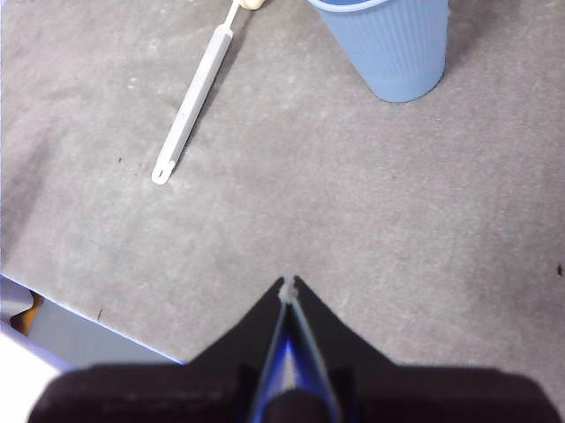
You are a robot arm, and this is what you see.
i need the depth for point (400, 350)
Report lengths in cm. 24.1cm
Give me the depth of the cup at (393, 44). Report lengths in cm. 22.0cm
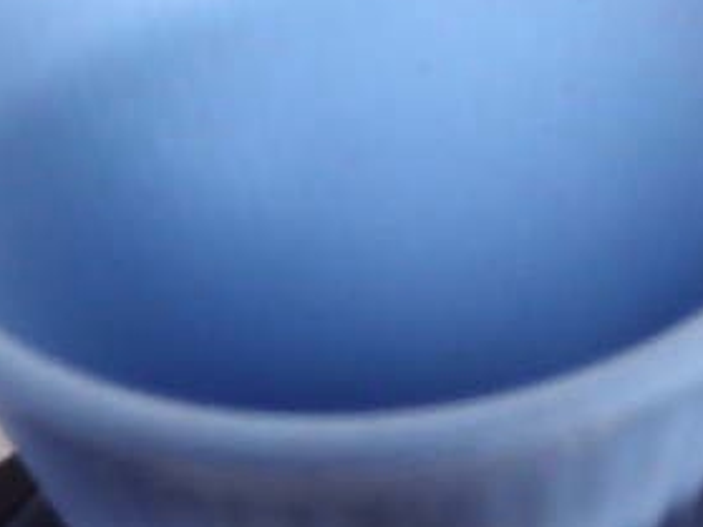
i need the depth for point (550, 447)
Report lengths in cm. 6.4cm
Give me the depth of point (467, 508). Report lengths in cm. 6.7cm
